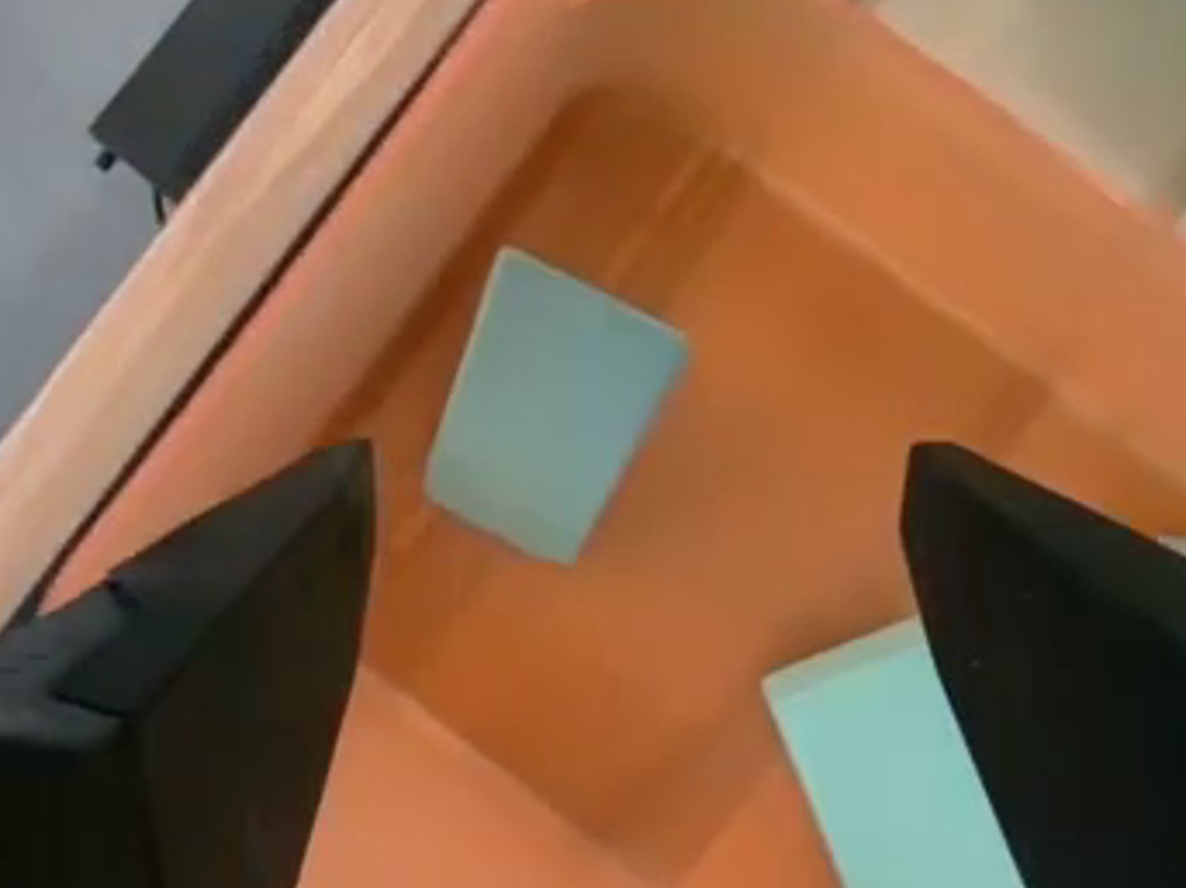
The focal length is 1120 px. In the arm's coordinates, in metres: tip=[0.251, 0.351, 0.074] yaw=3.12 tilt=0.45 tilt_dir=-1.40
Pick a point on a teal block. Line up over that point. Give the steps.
Teal block: pixel (568, 367)
Where the gripper would land: (665, 463)
Error right in the image ≈ -0.013 m
Error up in the image ≈ 0.015 m
Image right, in the arm's axes = (cos(yaw), sin(yaw)) = (cos(3.12), sin(3.12)) = (-1.000, 0.022)
Image up, in the arm's axes = (-sin(yaw), cos(yaw)) = (-0.022, -1.000)
Move = error right × image right + error up × image up = -0.013 × (-1.000, 0.022) + 0.015 × (-0.022, -1.000) = (0.013, -0.015) m
New position = tip + move = (0.251, 0.351) + (0.013, -0.015) = (0.264, 0.336) m
Length of the move = √(0.013² + (-0.015)²) = 0.01985 m
Lined up before moving (within 0.02 m)? 0.01985 < 0.02, so yes
